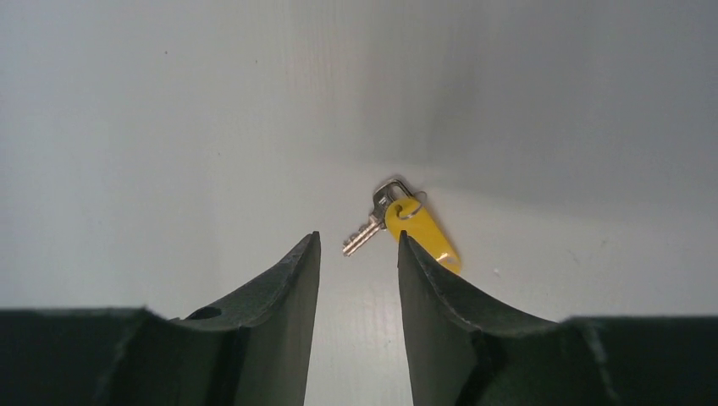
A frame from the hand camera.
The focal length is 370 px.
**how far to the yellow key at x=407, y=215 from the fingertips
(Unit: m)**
0.038 meters

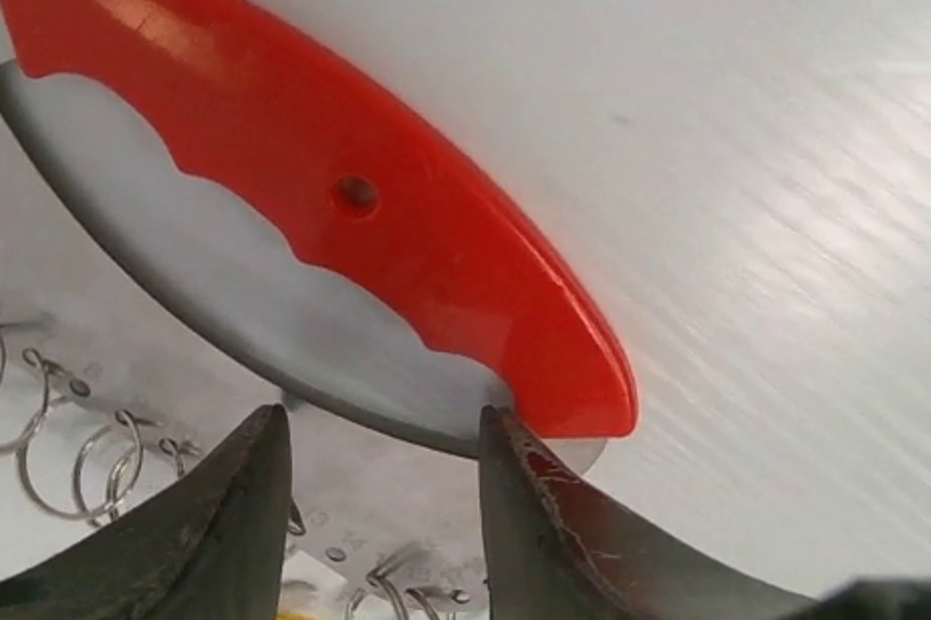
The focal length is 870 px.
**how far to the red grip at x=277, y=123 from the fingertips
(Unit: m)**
0.055 meters

